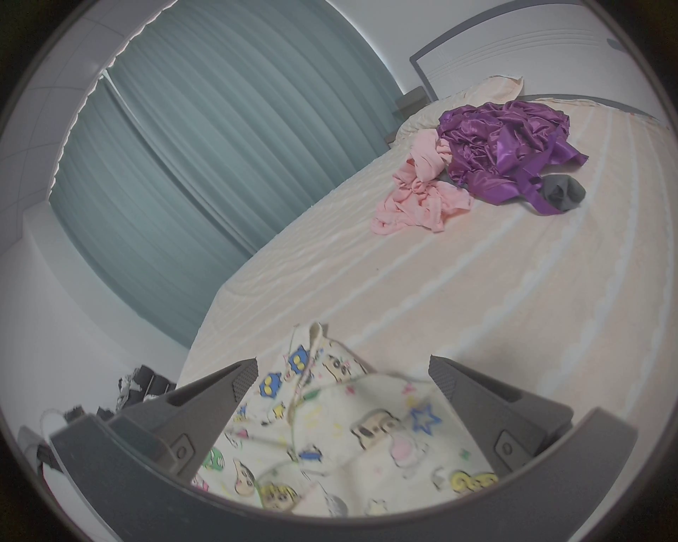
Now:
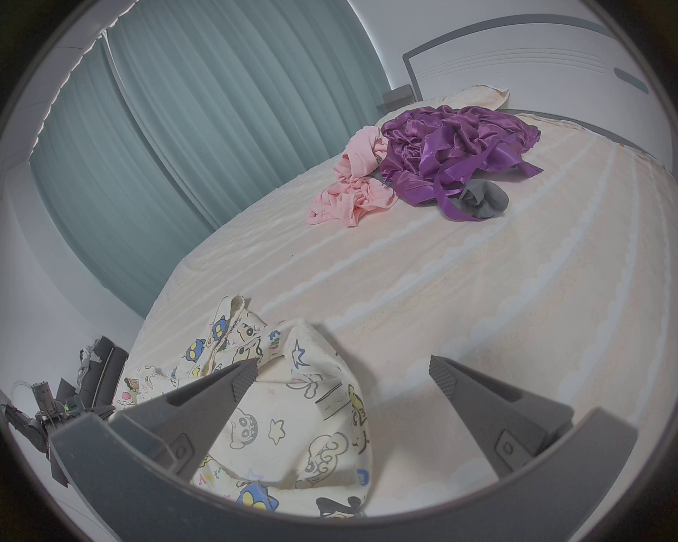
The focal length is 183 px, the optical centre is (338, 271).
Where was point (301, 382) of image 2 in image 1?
hidden
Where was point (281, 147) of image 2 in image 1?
[308, 166]
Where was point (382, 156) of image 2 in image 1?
[447, 158]
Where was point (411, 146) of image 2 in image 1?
[473, 146]
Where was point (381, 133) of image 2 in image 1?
[439, 135]
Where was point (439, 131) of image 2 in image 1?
[504, 129]
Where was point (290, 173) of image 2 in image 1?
[319, 190]
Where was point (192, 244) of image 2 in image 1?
[229, 271]
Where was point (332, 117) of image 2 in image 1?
[353, 130]
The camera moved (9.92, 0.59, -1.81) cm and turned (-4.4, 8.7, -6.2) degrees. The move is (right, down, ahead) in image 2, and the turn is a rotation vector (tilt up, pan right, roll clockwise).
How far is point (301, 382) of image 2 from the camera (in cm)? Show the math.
In image 1: hidden, so can't triangulate
Depth by eye ≈ 13.7 cm
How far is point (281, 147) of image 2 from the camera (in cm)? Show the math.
In image 1: (308, 166)
Lens distortion: too large to triangulate
Depth by eye ≈ 111.7 cm
